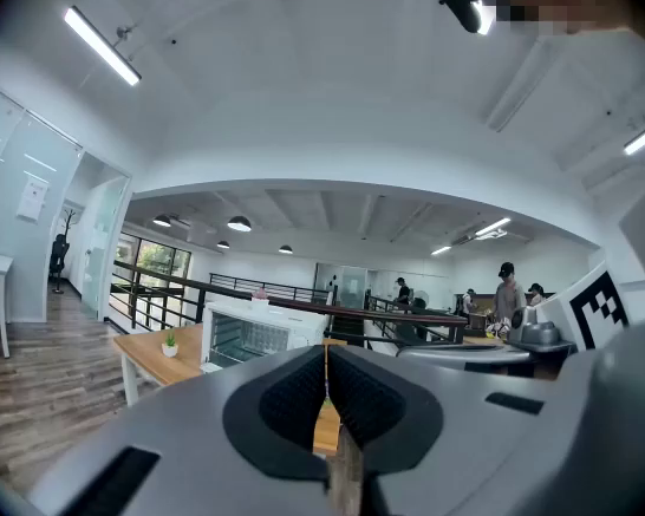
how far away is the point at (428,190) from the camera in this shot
148.1 centimeters

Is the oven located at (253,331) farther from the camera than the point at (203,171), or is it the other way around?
the point at (203,171)

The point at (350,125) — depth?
162.3 centimeters

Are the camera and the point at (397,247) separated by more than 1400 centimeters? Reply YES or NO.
NO

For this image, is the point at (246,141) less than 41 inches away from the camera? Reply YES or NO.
NO

